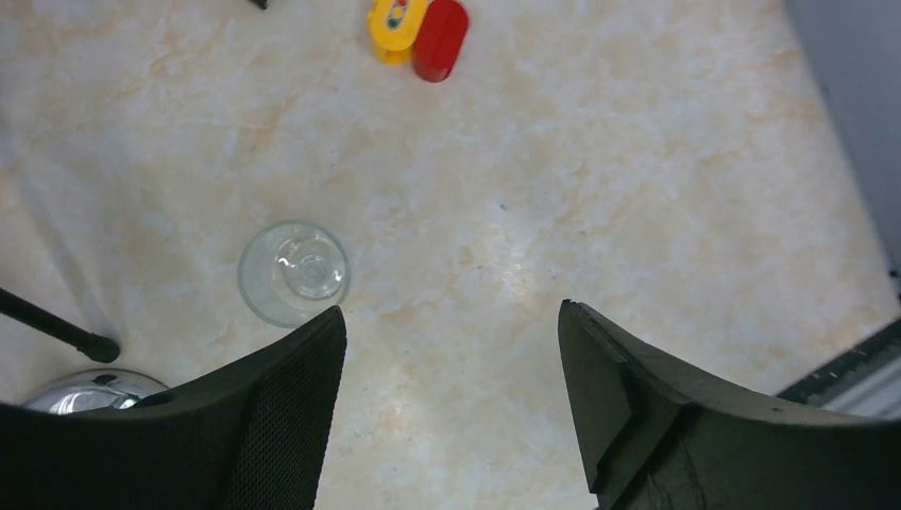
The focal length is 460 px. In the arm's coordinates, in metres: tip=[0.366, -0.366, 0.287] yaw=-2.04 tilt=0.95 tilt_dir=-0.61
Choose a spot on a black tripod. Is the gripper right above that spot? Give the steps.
Black tripod: pixel (98, 345)
Going straight down, the gripper lands at: (399, 294)
Gap right in the picture ≈ -0.229 m
Gap up in the picture ≈ -0.040 m
Picture right, in the arm's axes = (cos(yaw), sin(yaw)) = (cos(-2.04), sin(-2.04)) = (-0.452, -0.892)
Picture up, in the arm's axes = (-sin(yaw), cos(yaw)) = (0.892, -0.452)
Move = gap right × picture right + gap up × picture up = -0.229 × (-0.452, -0.892) + (-0.040) × (0.892, -0.452) = (0.068, 0.222) m
Target = tip + move = (0.366, -0.366) + (0.068, 0.222) = (0.434, -0.144) m
Distance to move = √(0.068² + 0.222²) = 0.232 m
Lined up (within 0.02 m)? 0.232 ≥ 0.02, so no
